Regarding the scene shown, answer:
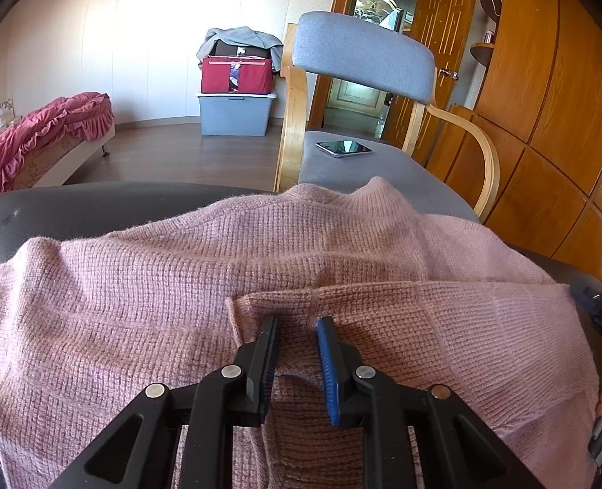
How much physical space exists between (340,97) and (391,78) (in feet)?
8.814

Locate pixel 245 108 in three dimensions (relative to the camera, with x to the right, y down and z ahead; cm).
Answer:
(-42.2, -105.1, 169.3)

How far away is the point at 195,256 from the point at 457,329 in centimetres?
17.0

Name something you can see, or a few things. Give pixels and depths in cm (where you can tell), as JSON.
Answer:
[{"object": "phone", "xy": [342, 148], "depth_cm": 61.3}, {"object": "grey bin", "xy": [235, 99], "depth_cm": 161.6}, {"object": "red cover", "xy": [37, 135]}, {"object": "dark table", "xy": [78, 208]}, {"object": "pink knit sweater", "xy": [262, 266], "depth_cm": 14.2}]

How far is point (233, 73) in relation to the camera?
4.807ft

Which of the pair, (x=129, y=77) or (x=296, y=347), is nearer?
(x=296, y=347)

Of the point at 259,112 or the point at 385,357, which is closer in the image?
the point at 385,357

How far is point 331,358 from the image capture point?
84mm

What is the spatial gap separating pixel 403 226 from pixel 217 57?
1880 mm

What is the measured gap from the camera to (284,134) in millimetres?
390

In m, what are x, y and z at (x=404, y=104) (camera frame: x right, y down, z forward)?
(1.018, -1.379, 2.039)

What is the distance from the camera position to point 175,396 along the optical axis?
0.064 metres

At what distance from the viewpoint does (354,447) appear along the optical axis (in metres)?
0.083

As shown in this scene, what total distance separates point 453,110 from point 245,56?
1439 millimetres

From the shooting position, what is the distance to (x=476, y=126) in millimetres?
502

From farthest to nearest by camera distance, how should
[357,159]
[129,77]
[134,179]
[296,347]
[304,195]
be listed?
[129,77] → [134,179] → [357,159] → [304,195] → [296,347]

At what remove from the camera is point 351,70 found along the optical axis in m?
0.614

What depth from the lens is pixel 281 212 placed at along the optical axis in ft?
0.600
